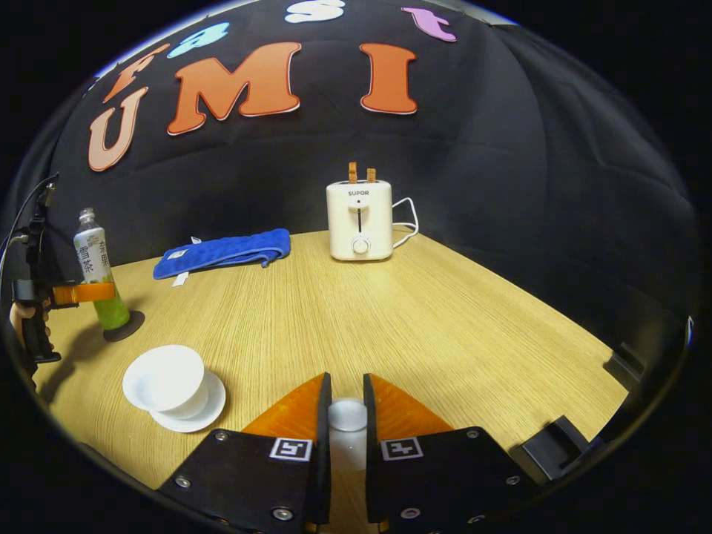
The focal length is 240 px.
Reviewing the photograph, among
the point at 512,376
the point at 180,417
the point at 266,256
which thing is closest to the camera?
the point at 180,417

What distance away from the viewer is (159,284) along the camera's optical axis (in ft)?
1.47

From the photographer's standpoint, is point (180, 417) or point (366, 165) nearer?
point (180, 417)

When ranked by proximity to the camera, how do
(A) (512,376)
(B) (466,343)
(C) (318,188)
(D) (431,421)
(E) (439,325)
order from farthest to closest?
(C) (318,188)
(E) (439,325)
(B) (466,343)
(A) (512,376)
(D) (431,421)

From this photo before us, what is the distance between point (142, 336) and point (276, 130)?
0.71 metres

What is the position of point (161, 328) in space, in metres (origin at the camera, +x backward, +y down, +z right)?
(-0.281, 0.112, -0.314)

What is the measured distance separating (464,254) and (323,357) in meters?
0.82

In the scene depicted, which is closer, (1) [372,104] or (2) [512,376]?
(2) [512,376]

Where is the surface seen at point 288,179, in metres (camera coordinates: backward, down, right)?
(-0.696, -0.319, -0.211)

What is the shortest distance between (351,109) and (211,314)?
0.77 m

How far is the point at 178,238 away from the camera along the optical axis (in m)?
0.66

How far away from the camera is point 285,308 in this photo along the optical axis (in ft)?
1.18

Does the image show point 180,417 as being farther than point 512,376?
No

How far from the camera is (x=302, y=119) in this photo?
60.6 centimetres

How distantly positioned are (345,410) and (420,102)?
964 mm

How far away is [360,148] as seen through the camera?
0.71 meters

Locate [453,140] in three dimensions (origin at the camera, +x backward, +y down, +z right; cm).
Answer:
(-74.8, -55.1, 38.1)

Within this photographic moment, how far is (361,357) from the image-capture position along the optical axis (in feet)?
0.82

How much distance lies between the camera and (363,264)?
21.25 inches

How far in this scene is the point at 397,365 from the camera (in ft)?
0.77

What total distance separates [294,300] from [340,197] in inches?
10.15

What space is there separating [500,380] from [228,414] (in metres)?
0.27

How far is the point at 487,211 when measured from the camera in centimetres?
76.1
